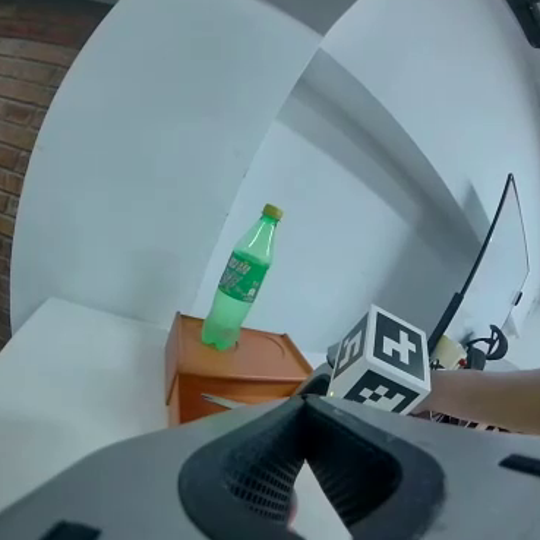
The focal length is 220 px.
I'd like to know the width of the green plastic bottle.
Maybe 5.5 cm.
What does the green plastic bottle measure lengthwise?
22.9 cm end to end.
Any idea how far the green plastic bottle seen at (x=252, y=259) is from the orange box seen at (x=264, y=368)?
About 18.2 cm, straight-line.
